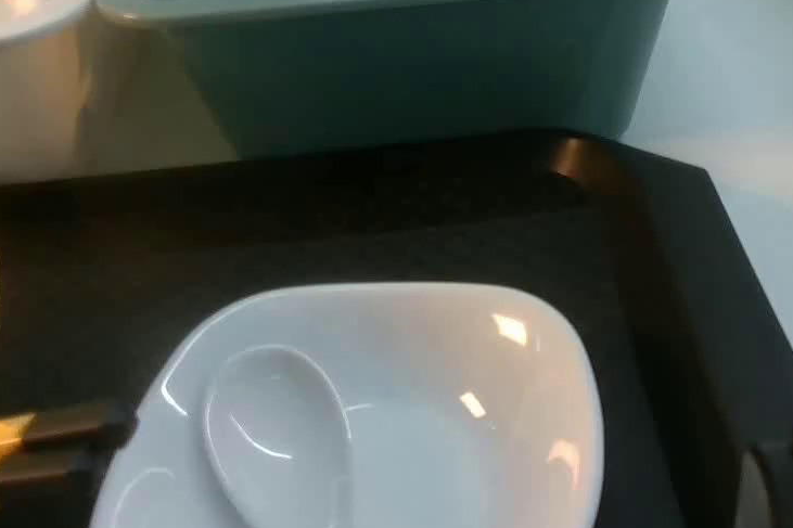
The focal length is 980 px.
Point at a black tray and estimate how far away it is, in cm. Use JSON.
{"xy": [562, 215], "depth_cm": 37.0}
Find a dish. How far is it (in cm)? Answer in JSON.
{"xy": [450, 361], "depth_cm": 28.8}
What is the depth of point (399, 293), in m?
0.287
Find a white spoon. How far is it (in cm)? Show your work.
Position in the image: (277, 435)
Opposite edges: (232, 503), (351, 478)
Apparent span = √((351 − 232)² + (503 − 478)²) = 122 px
True span ≈ 3.2 cm
Depth = focal length × true span ÷ apparent span = 980 × 3.2 ÷ 122 = 25.7 cm
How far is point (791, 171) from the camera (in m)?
0.402
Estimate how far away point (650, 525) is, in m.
0.259
